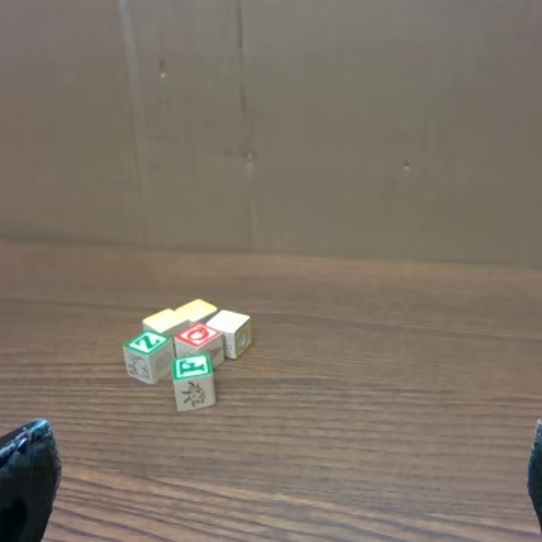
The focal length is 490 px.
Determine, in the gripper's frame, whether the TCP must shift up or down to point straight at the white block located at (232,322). down
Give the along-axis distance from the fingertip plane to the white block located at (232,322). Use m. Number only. 0.306
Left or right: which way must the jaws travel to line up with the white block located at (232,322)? left
